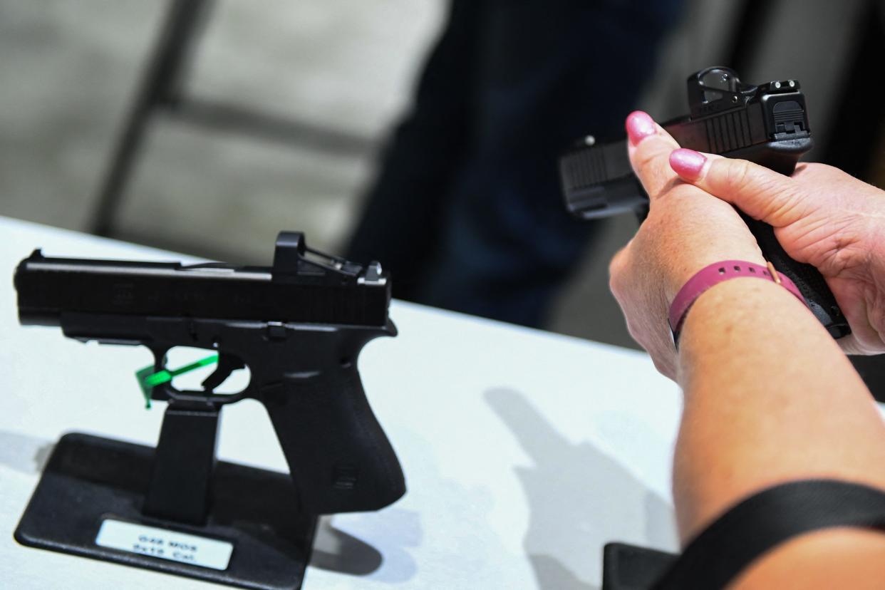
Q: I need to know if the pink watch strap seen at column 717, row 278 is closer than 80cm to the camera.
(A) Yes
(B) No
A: (A) Yes
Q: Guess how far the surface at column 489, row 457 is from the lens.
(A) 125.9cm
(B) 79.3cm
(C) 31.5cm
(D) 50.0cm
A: (B) 79.3cm
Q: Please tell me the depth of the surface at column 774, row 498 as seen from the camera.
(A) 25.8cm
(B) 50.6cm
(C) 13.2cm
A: (B) 50.6cm
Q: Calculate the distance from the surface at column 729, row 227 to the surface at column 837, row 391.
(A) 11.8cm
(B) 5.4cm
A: (A) 11.8cm
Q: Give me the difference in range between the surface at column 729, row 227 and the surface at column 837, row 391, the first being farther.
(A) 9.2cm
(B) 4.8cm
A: (A) 9.2cm
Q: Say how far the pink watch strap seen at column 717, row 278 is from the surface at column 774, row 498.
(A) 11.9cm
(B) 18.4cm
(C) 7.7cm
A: (A) 11.9cm
